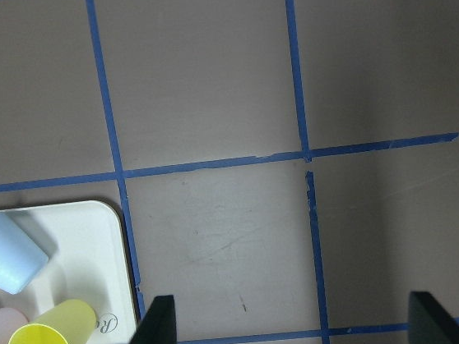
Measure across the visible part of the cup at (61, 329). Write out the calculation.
Real size ≈ 8.9 cm
Opposite edges: (18, 329), (93, 329)
Apparent size = 93 - 18 = 75 px
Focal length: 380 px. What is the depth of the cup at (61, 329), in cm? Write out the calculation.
Depth = focal length * real size / apparent size = 380 * 8.9 / 75 = 45.1 cm
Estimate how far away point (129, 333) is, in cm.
51.5
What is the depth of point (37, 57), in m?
0.476
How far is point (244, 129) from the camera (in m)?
0.476
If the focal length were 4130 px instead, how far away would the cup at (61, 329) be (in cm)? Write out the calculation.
Depth = focal length * real size / apparent size = 4130 * 8.9 / 75 = 490.1 cm
